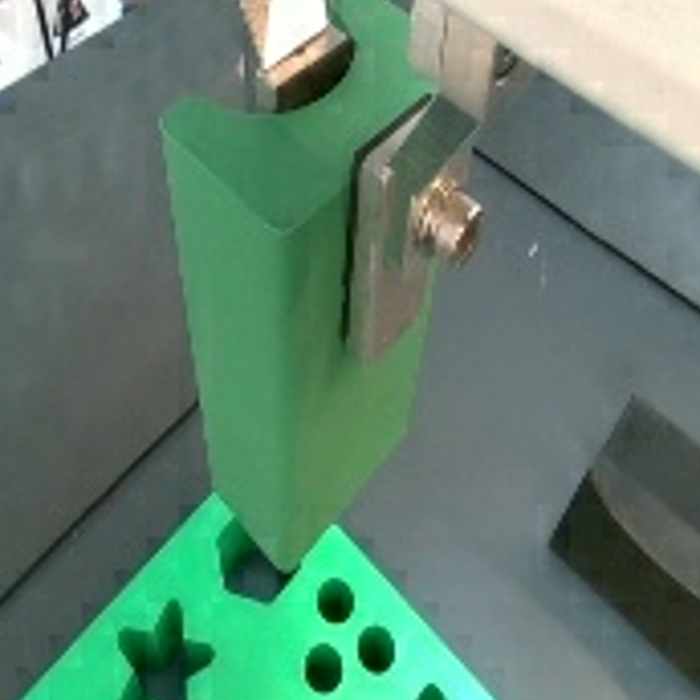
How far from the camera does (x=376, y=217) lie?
0.421ft

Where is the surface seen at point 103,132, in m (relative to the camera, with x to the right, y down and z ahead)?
(-0.172, -0.114, 0.440)

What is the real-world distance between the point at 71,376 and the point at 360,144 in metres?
0.342

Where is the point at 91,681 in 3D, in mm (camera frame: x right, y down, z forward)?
(-142, 136, 329)

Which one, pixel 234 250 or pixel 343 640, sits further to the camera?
pixel 343 640

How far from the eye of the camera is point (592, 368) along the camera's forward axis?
53.9 centimetres

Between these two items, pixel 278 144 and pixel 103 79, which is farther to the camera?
pixel 103 79

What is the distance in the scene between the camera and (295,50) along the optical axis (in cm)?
14.1

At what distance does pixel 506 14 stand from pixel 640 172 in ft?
1.931

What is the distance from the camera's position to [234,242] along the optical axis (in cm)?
13.0

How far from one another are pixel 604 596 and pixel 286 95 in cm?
38.7

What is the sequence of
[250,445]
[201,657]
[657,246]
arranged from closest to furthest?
[250,445], [201,657], [657,246]

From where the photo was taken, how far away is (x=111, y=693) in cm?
32.7

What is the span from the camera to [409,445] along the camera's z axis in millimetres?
486

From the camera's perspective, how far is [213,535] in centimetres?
38.0

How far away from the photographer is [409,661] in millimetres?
354

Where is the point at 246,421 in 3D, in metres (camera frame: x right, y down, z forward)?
(-0.027, 0.014, 0.164)

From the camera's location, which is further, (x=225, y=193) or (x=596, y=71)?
(x=225, y=193)

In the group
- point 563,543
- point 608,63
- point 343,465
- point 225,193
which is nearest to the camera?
point 608,63

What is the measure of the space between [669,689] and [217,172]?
0.410 meters

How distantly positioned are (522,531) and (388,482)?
98mm

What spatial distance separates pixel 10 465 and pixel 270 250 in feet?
1.112

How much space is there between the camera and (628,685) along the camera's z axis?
40.8cm
